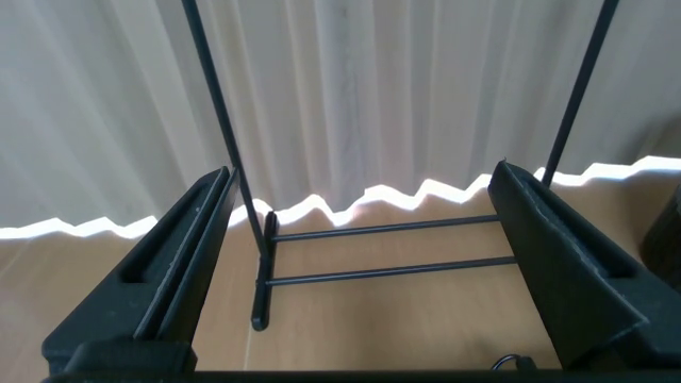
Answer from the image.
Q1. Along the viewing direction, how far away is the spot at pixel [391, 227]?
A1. The camera is 108 cm from the spot at pixel [391, 227].

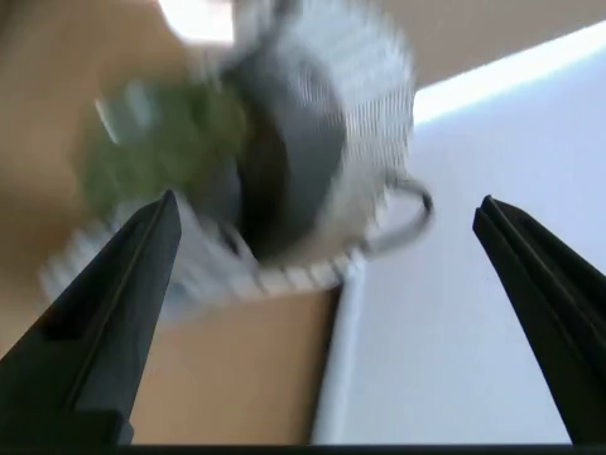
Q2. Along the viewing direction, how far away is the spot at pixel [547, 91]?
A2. The camera is 88 cm from the spot at pixel [547, 91].

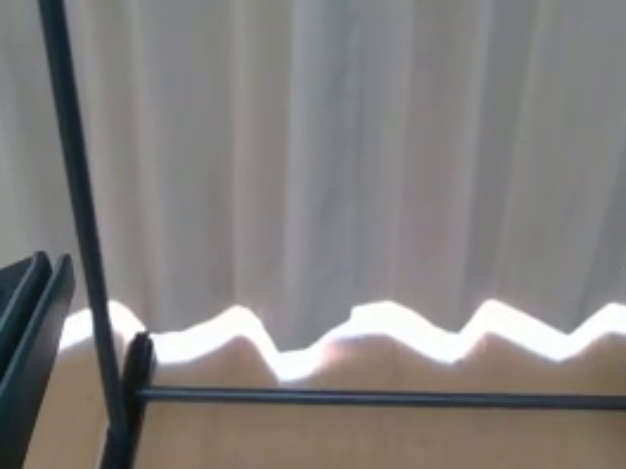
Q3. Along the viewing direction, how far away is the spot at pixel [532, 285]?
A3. The camera is 116 cm from the spot at pixel [532, 285].

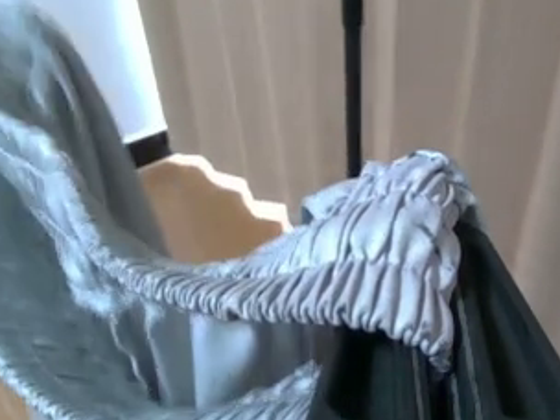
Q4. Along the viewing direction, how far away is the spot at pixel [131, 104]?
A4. The camera is 191 cm from the spot at pixel [131, 104].

